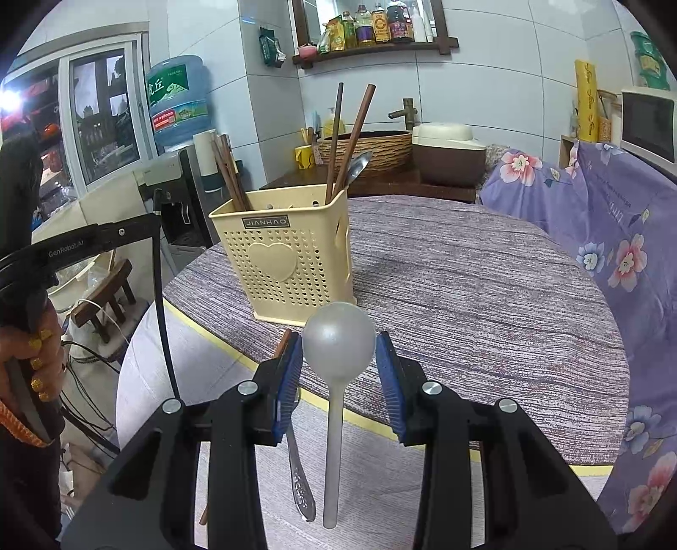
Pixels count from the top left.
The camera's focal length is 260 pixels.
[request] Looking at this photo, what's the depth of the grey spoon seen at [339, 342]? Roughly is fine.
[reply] The depth is 12 centimeters.
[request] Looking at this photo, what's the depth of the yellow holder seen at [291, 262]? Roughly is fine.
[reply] The depth is 26 centimeters.
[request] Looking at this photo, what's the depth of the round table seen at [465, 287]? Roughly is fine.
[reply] The depth is 33 centimeters.
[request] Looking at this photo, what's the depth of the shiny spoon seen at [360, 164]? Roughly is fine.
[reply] The depth is 24 centimeters.
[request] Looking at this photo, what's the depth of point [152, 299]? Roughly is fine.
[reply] The depth is 99 centimeters.
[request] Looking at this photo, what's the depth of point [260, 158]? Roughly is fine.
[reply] The depth is 96 centimeters.
